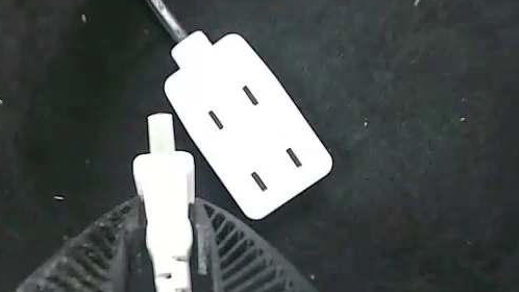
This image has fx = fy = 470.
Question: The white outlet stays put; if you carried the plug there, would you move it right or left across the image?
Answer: right

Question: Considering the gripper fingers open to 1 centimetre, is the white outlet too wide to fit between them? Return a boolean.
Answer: true

